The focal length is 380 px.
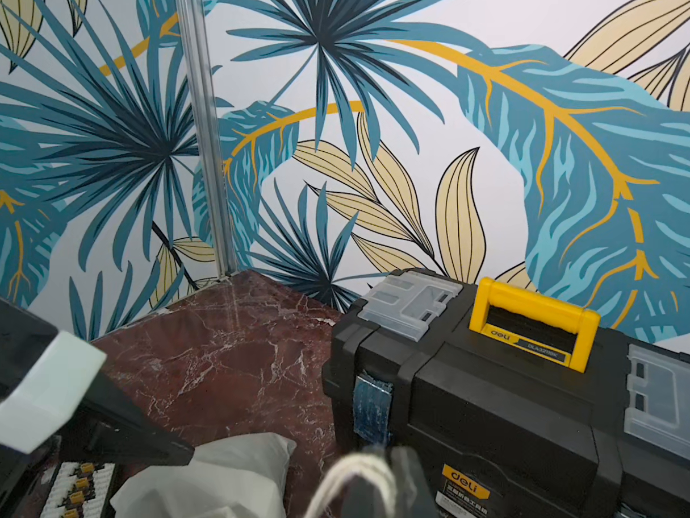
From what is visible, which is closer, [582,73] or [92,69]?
[582,73]

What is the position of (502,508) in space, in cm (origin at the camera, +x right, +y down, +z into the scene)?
(15.6, 22.8, 36.7)

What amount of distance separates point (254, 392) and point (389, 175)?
377 millimetres

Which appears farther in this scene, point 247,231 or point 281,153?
point 247,231

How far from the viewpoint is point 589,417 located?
313 mm

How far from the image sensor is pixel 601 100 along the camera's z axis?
0.405m

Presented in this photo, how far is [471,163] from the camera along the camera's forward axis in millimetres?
523

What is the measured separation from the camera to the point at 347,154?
652mm

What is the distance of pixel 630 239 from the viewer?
42.7 centimetres

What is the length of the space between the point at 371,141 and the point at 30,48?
1.687 ft

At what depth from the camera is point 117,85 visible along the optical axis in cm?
70.7

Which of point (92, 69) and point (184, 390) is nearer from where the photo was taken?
point (184, 390)

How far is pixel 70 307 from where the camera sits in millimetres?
750

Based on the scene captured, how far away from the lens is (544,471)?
0.323 m

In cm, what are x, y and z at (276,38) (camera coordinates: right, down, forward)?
(-11.4, -35.5, 66.7)

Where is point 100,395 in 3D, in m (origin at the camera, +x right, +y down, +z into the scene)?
(-0.134, 0.070, 0.231)

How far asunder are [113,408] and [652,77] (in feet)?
1.782

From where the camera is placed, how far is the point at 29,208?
0.662 m

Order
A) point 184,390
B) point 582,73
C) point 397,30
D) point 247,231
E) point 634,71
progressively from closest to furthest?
point 634,71
point 582,73
point 397,30
point 184,390
point 247,231

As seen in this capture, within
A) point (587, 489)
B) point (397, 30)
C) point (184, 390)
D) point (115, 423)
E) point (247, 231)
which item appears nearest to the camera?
point (115, 423)

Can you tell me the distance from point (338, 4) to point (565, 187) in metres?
0.414

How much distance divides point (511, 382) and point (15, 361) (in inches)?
13.80

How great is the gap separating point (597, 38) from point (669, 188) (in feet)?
0.576
